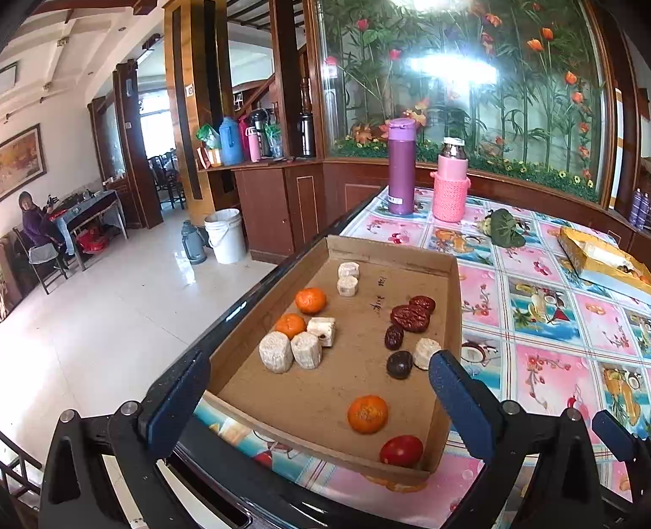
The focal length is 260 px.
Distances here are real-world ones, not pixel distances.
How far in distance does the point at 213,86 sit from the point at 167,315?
1827mm

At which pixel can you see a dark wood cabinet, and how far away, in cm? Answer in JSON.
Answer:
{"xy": [279, 206], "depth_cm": 161.0}

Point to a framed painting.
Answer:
(11, 166)

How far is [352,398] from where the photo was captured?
206mm

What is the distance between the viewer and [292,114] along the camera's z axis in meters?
1.480

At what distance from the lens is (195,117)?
1.617 m

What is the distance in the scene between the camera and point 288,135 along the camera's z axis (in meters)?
1.517

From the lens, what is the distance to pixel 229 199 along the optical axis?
2.088m

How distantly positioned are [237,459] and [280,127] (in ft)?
5.694

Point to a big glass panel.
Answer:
(461, 75)

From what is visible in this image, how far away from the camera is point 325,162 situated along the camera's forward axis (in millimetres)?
1490

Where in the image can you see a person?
[34,223]

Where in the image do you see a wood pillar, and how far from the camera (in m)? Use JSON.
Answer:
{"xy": [190, 92], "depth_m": 1.511}

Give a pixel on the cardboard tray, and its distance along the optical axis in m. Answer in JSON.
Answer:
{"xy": [455, 295], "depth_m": 0.284}

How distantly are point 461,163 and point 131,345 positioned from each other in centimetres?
180.6

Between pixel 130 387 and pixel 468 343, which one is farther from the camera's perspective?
pixel 130 387

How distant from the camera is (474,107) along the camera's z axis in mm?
1035

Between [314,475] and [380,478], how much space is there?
5.0 cm

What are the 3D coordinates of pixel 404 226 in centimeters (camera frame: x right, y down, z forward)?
(16.4, -7.9, 52.0)

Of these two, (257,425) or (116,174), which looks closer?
(257,425)

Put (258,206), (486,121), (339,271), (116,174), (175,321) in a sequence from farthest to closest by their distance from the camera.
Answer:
1. (116,174)
2. (258,206)
3. (175,321)
4. (486,121)
5. (339,271)

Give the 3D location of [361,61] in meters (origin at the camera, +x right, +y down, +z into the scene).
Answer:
(0.210, -1.161, 1.144)

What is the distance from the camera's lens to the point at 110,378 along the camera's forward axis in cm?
99.3
